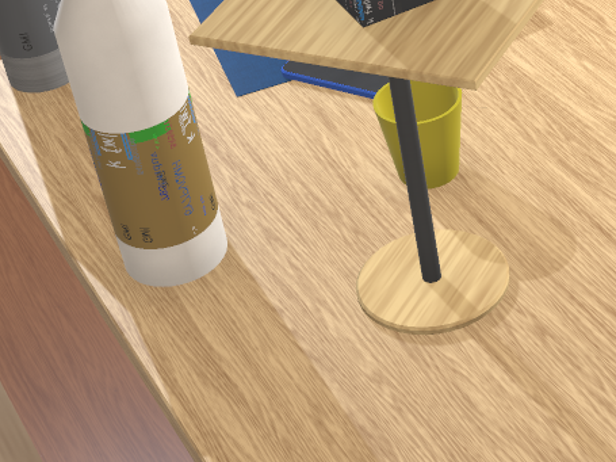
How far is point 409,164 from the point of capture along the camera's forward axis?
1298 millimetres

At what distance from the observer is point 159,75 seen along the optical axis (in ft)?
4.337

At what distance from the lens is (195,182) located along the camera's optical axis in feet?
4.566

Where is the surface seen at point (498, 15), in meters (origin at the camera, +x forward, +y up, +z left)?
(1.163, 0.144, -0.127)

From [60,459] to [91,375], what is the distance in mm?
153

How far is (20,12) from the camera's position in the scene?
1.648 metres

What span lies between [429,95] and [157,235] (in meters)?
0.267

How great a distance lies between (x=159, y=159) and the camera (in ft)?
4.455

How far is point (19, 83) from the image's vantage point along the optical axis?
1703 mm

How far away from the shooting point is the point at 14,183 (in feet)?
8.974

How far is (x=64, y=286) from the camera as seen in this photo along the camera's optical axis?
2.510 meters

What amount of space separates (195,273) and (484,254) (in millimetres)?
236

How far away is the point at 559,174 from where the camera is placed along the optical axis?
1.462m

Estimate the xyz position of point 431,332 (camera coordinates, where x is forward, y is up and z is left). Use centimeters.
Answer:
(133.0, -7.7, -9.4)

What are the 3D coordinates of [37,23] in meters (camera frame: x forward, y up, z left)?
(1.658, 0.196, 0.256)
